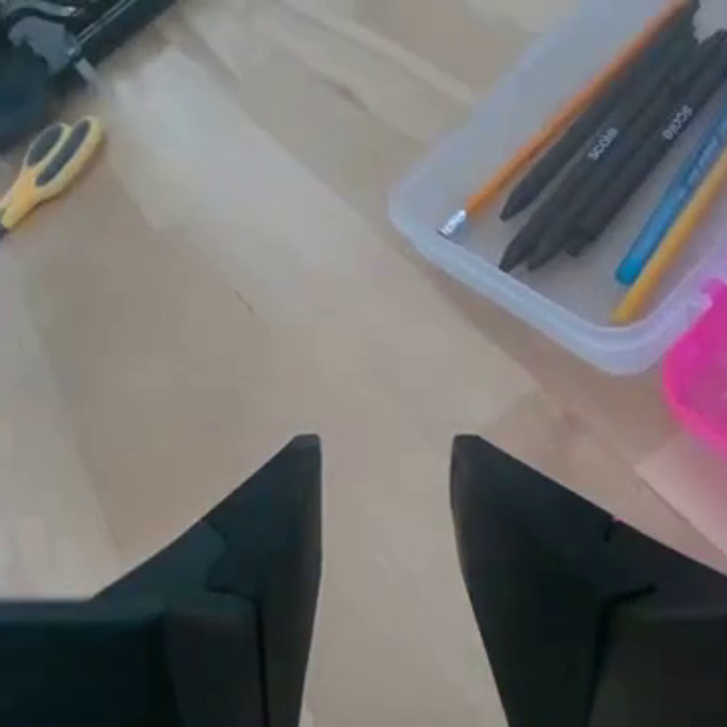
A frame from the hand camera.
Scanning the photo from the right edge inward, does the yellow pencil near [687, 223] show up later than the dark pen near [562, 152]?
No

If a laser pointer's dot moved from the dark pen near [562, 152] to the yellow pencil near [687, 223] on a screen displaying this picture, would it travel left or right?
Right

